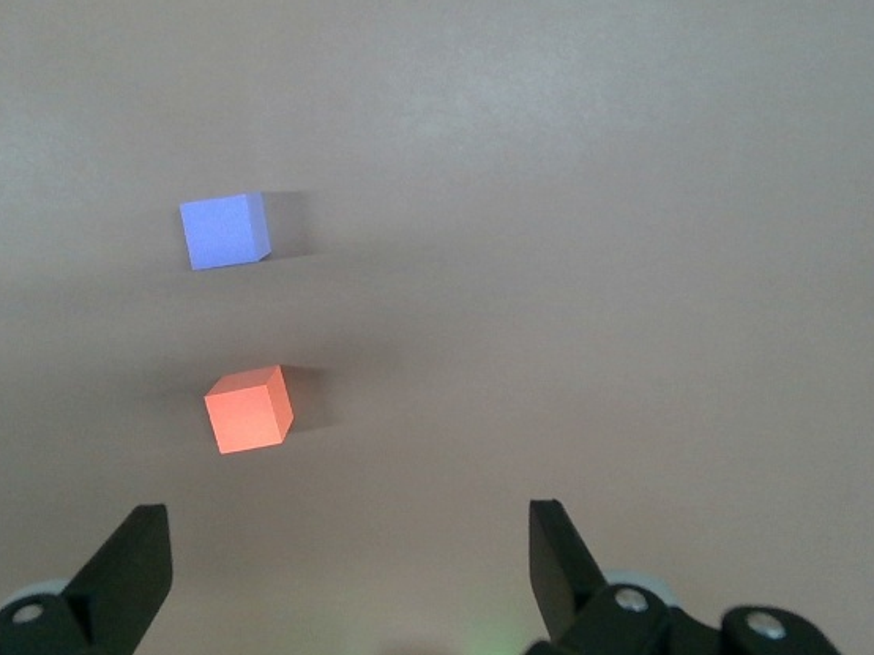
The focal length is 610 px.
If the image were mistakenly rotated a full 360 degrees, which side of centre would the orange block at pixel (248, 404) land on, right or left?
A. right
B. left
B
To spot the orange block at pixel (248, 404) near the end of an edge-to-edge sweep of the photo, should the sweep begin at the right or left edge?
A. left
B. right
B
